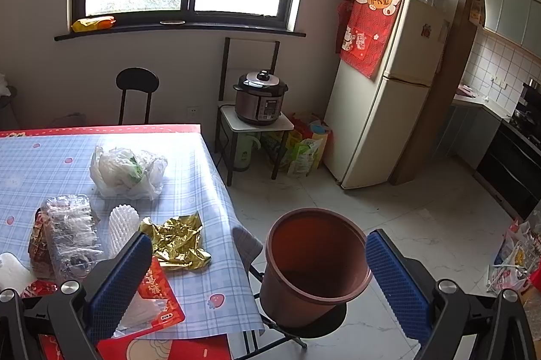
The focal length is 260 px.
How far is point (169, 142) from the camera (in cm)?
75.0
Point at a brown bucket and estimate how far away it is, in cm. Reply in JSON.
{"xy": [313, 259], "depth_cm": 70.5}
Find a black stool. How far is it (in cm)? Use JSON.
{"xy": [138, 86], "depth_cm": 116.6}
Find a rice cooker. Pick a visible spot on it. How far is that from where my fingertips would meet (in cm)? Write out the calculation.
Where the fingertips would meet: pixel (258, 229), depth ≈ 12.9 cm
Rice cooker: pixel (261, 97), depth ≈ 139.6 cm
Ahead = object depth − fingertip depth = 139.6 − 12.9 = 126.7 cm
Right of the fingertips ≈ 2.8 cm
Down from the fingertips ≈ -35.7 cm
Total distance = √(ahead² + right² + down²) = √(126.7² + 2.8² + (-35.7)²) = 131.7 cm
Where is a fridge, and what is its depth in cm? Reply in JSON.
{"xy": [386, 86], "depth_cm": 134.3}
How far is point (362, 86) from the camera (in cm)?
152.1
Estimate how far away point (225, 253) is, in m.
0.440
